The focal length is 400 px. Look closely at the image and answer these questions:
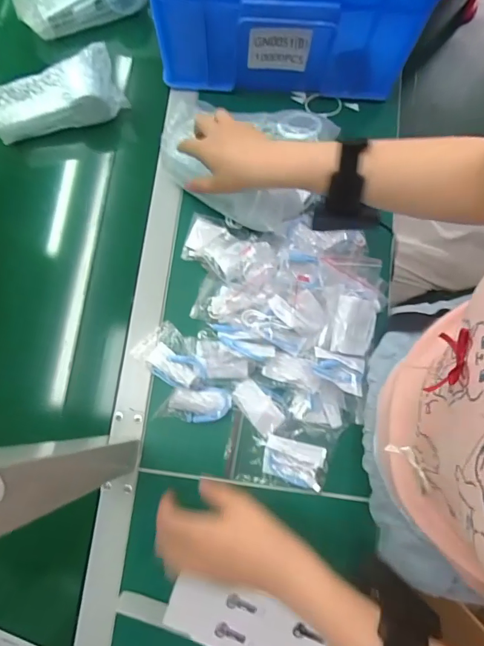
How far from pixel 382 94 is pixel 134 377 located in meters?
0.537

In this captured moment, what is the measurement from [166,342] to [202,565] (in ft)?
0.914

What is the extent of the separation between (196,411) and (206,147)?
303 millimetres

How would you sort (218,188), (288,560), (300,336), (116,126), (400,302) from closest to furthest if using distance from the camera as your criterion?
1. (288,560)
2. (218,188)
3. (300,336)
4. (116,126)
5. (400,302)

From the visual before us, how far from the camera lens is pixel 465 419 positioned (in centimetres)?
22.2

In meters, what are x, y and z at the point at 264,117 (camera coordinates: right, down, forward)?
(0.027, -0.256, 0.523)

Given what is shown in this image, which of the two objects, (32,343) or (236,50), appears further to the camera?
(32,343)

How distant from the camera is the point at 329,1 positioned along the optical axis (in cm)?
47.1

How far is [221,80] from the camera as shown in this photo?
0.595 meters

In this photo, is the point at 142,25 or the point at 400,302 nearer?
the point at 142,25

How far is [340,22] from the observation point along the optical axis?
1.624 ft

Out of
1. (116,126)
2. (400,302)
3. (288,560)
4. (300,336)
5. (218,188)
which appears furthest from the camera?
(400,302)

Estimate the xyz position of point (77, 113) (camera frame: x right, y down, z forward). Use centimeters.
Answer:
(-22.9, -28.8, 56.7)

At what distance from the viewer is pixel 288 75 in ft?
1.933

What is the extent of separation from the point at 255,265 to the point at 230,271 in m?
0.032

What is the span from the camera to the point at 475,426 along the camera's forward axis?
21.1cm

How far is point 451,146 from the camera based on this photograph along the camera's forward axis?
1.216 feet

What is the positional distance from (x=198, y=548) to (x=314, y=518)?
0.675 feet

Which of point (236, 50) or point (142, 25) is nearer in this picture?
point (236, 50)

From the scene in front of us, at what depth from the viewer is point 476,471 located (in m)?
0.205

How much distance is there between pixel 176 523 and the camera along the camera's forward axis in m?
0.326

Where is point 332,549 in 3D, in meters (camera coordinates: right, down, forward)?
(0.103, 0.261, 0.455)

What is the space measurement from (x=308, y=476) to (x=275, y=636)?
0.165 meters
